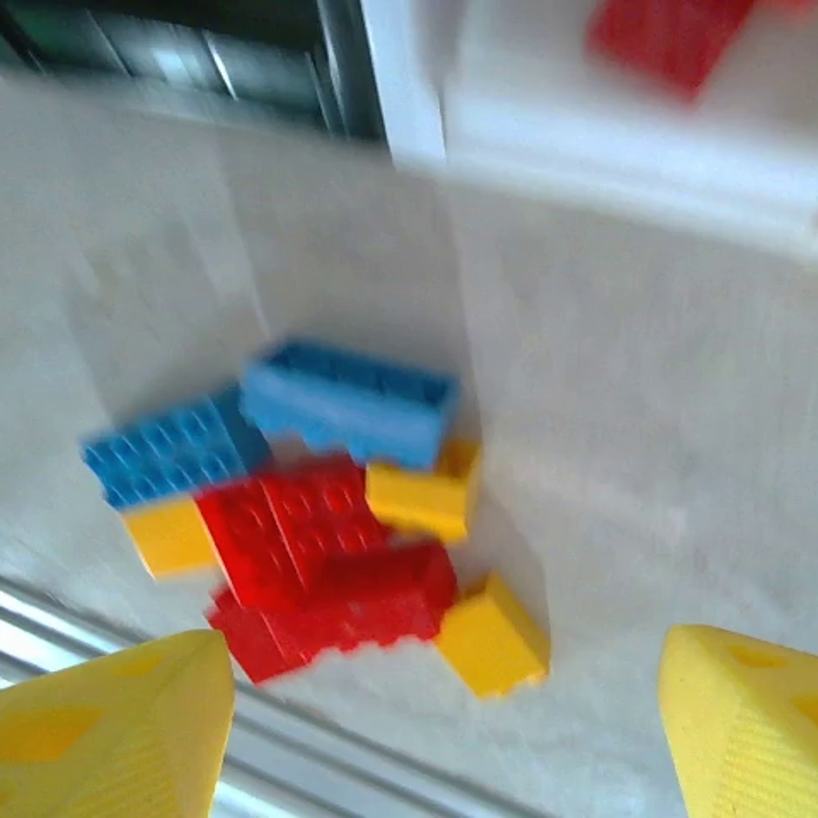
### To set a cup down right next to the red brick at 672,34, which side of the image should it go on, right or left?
Right

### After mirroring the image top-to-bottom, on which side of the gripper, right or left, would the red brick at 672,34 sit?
Right

